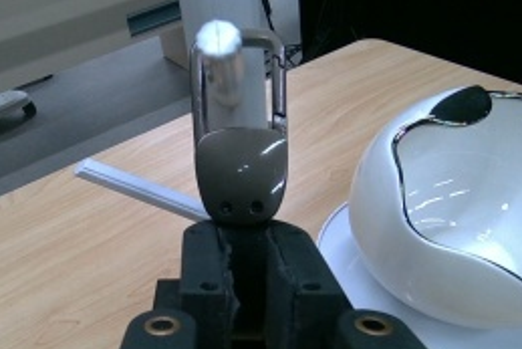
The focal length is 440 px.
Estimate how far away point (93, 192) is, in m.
0.405
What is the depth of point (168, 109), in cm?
171.8
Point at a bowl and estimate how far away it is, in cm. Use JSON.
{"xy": [486, 198], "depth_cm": 27.6}
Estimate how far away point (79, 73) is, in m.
2.079
